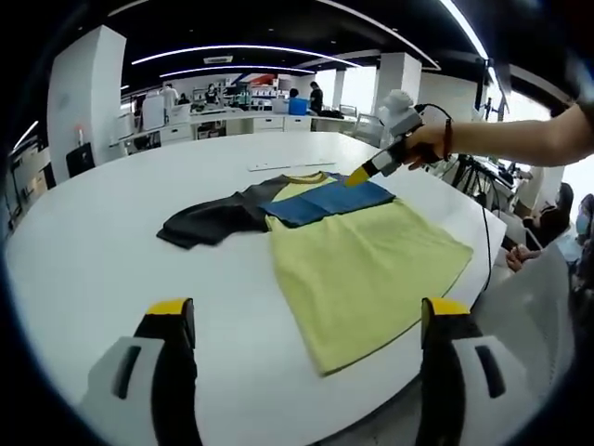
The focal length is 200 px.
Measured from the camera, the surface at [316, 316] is 19.5 cm away.
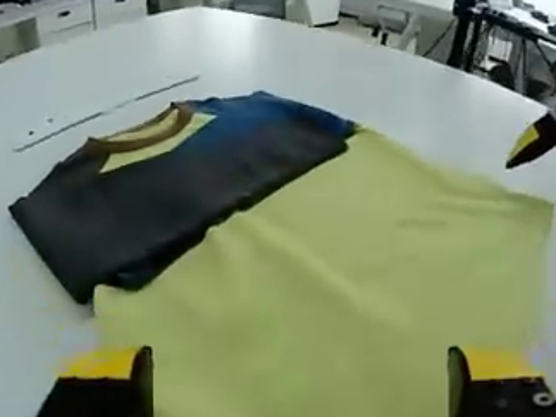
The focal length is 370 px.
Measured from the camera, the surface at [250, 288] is 22.2 cm away.
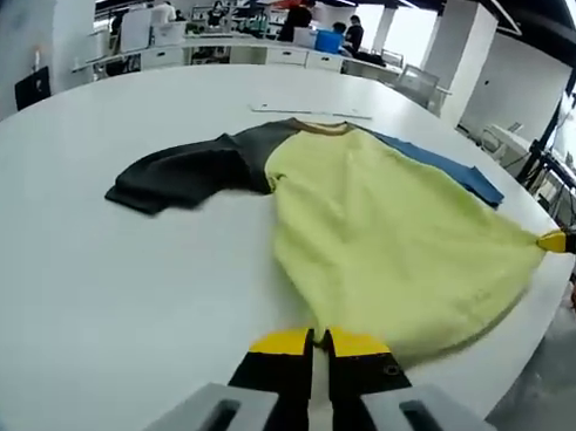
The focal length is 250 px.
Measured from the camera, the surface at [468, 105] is 367.1 cm away.
